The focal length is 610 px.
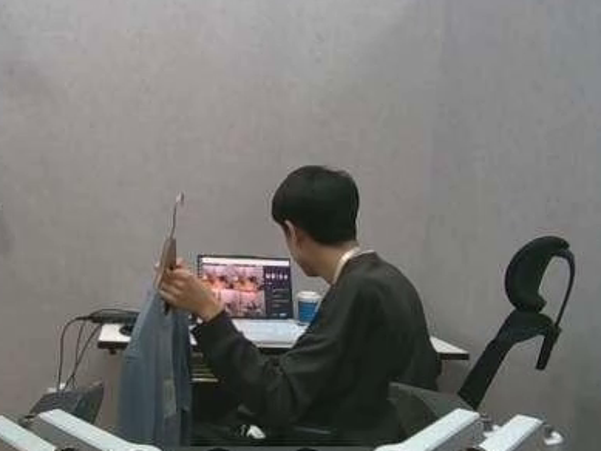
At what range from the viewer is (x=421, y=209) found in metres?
2.547

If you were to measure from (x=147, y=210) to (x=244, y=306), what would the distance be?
543 millimetres

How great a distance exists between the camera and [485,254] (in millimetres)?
2121

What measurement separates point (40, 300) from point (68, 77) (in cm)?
84.6

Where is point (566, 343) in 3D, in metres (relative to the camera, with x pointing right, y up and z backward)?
(0.705, -0.319, -1.709)

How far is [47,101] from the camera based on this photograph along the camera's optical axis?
217.8 cm

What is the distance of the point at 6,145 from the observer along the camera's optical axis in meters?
2.145

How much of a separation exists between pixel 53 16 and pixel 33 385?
139.4 centimetres

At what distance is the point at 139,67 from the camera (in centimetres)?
226.0

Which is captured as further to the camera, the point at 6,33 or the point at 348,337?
the point at 6,33

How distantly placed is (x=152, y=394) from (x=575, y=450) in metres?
1.137

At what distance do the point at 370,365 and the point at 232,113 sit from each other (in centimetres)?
134.6

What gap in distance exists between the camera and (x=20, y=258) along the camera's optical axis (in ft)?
7.094

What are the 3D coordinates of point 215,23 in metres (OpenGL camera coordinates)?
(-0.328, 0.770, -2.328)

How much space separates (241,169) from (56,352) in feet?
3.306

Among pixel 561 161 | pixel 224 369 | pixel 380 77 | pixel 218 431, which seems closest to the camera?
pixel 224 369

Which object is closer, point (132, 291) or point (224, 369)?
point (224, 369)

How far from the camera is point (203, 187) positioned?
7.633ft

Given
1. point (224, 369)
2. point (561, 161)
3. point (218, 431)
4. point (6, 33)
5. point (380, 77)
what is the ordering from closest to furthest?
point (224, 369)
point (218, 431)
point (561, 161)
point (6, 33)
point (380, 77)

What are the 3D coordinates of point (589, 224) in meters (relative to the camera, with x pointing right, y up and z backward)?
(0.739, -0.001, -1.674)

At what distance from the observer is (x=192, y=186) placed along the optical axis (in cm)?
230.0

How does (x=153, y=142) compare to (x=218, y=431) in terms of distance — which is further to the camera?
(x=153, y=142)

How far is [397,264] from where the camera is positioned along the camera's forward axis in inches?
99.17
